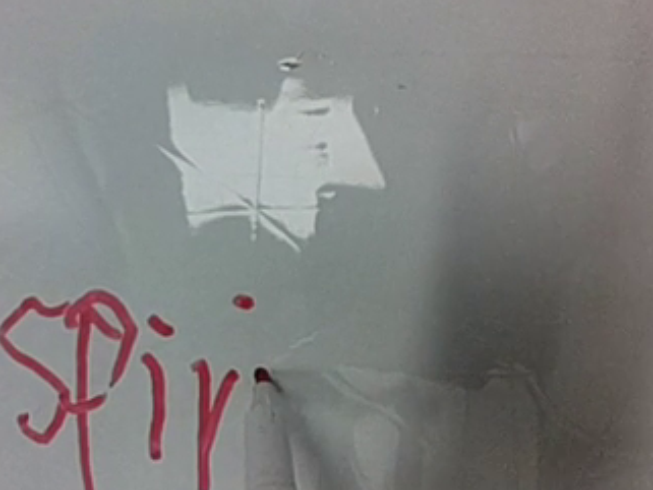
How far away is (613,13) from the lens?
11.5 centimetres

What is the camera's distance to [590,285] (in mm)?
130

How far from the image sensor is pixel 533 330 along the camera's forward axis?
0.134 meters

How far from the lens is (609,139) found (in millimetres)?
122

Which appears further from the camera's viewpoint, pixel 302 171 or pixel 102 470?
pixel 102 470

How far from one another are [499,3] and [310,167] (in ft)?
0.154

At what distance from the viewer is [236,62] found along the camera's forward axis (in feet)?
0.423

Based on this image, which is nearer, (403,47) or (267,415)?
(403,47)

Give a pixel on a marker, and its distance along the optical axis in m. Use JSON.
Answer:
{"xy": [265, 476], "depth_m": 0.149}

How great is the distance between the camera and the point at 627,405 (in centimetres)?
13.5

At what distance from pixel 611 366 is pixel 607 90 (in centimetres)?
5.5

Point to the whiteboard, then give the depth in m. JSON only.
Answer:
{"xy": [595, 70], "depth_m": 0.119}

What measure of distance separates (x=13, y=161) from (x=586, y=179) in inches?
4.67

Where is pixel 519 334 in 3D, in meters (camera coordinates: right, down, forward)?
(0.038, 0.018, 0.135)

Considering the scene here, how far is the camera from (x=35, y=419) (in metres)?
0.161

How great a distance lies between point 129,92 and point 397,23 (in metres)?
0.054

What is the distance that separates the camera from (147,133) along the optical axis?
136 mm

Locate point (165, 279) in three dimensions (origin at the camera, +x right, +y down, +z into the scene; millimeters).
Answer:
(-34, 7, 144)
